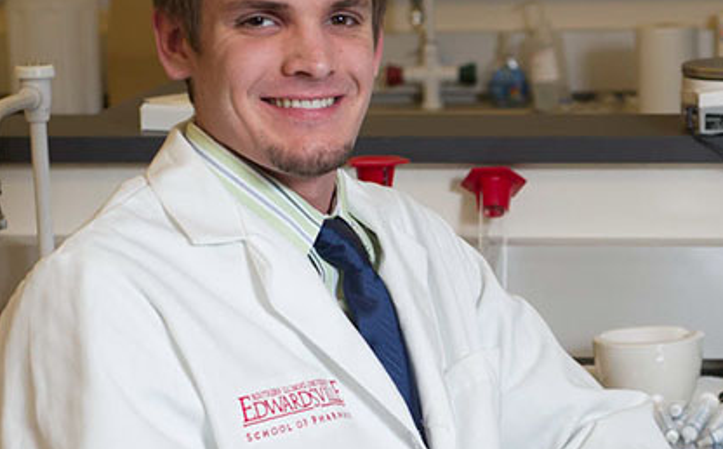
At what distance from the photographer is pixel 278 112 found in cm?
136

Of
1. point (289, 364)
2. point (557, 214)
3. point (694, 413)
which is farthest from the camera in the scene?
point (557, 214)

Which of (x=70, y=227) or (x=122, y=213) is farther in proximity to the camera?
(x=70, y=227)

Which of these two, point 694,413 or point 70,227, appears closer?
point 694,413

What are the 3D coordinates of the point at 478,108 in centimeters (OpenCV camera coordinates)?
(30, -30, 418)

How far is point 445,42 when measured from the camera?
4314 mm

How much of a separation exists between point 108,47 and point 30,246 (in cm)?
240

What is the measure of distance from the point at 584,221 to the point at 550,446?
0.56 m

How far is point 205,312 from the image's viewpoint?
1.30 m

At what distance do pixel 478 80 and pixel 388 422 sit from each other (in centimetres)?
300

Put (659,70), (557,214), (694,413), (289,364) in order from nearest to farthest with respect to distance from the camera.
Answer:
(289,364), (694,413), (557,214), (659,70)

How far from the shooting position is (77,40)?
14.0ft

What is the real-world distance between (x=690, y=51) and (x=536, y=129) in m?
1.91

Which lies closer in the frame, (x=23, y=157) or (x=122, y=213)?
(x=122, y=213)

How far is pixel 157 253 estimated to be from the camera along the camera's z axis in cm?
131

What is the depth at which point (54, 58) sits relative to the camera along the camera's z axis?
4235mm

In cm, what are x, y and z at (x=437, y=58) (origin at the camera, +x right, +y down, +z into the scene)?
(19, -43, 417)

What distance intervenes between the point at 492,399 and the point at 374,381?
7.1 inches

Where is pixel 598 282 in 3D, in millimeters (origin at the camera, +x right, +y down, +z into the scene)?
(292, 72, 1987)

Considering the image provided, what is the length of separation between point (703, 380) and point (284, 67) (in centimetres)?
81

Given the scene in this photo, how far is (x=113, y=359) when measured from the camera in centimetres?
123

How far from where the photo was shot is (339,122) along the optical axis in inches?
54.3

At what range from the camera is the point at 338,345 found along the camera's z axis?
1.35 metres
